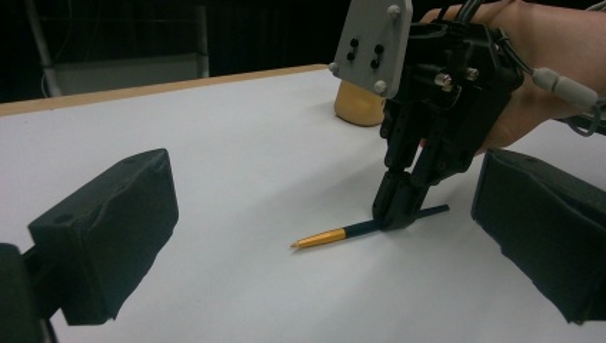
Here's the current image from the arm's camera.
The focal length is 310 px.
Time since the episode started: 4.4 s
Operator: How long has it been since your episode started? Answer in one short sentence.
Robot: It has been 4.4 s since the episode started.
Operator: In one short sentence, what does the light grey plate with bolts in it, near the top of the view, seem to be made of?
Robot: It seems to be made of metal.
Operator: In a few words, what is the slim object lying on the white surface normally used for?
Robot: Writing or drawing.
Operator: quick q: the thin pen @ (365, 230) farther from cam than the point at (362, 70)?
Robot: yes
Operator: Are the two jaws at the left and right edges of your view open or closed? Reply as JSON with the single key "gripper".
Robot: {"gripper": "open"}
